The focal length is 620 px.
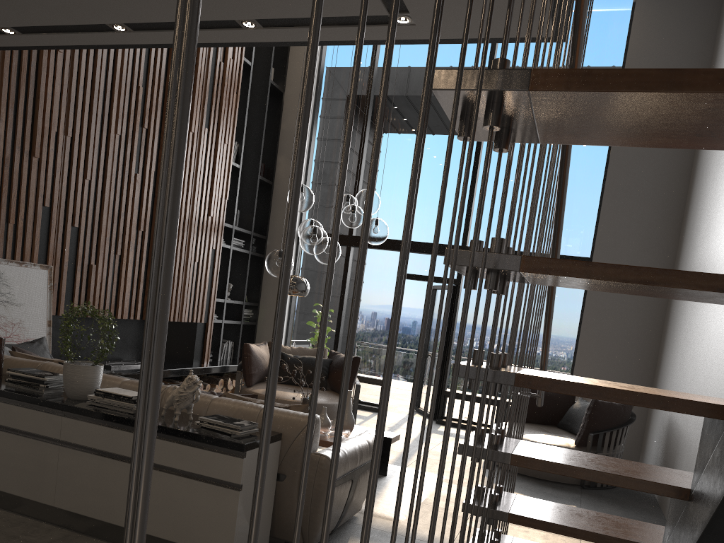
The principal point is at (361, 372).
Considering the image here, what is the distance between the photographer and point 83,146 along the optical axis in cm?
570

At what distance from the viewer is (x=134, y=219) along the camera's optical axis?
6.47 m

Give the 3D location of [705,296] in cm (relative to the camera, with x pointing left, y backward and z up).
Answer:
(-60, -108, 13)

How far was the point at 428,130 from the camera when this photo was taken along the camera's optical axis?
29.0 feet

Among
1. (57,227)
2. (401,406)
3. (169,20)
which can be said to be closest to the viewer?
(169,20)

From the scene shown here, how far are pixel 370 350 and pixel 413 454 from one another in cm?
304

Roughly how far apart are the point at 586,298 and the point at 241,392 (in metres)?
4.53

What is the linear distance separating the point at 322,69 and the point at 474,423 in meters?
5.74

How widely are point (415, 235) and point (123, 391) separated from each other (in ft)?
20.5

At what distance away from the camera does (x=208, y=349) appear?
26.8 ft

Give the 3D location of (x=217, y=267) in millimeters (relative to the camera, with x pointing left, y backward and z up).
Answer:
(1885, -8069, 1364)

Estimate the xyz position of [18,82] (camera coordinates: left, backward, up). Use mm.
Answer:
(2784, -5020, 2351)

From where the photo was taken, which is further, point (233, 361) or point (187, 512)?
point (233, 361)

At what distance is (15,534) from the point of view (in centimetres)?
329

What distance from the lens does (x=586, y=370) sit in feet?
26.3

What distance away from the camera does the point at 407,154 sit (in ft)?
29.4

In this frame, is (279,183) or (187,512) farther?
(279,183)

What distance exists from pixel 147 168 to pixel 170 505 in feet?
15.0

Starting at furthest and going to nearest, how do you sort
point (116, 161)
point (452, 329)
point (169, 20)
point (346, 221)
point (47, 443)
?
point (452, 329) > point (116, 161) > point (346, 221) > point (47, 443) > point (169, 20)

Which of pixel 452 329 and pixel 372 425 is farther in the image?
pixel 452 329

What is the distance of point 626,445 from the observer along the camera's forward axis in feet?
26.0

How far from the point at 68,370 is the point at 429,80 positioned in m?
3.39

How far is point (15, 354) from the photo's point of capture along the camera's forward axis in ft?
14.0
